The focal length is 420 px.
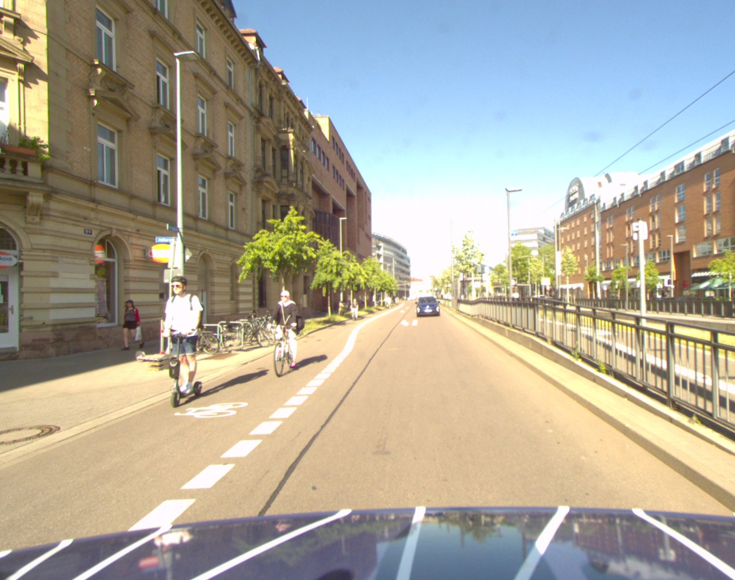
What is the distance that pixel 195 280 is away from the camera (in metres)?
20.0

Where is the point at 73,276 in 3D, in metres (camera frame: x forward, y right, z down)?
(13.74, -8.47, -0.39)

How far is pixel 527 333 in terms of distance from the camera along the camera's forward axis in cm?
1072

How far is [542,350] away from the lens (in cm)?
878

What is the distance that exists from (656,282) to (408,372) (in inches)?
2029

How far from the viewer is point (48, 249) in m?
12.9

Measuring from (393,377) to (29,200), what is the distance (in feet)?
34.2

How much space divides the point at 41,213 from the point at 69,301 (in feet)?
8.36

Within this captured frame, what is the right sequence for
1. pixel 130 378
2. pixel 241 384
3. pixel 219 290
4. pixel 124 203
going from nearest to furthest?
pixel 241 384
pixel 130 378
pixel 124 203
pixel 219 290

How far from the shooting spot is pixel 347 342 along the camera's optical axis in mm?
16558

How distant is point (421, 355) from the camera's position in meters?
12.0

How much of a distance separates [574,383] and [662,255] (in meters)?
69.6

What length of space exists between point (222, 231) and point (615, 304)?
26496 mm

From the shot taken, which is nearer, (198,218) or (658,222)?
(198,218)

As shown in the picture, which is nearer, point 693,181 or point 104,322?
point 104,322

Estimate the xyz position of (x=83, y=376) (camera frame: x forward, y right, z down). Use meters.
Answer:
(10.64, -6.36, 2.01)

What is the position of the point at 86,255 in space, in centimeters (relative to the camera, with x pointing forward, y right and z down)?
(1414, -835, -102)

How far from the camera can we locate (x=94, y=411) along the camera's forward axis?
742cm

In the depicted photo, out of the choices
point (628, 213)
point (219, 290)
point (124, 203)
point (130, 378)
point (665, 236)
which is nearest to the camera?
point (130, 378)

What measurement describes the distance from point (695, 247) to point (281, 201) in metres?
50.9

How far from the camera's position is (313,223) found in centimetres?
3970

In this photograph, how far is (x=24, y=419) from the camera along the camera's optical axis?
7.13m

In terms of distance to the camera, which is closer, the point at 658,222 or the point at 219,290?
the point at 219,290
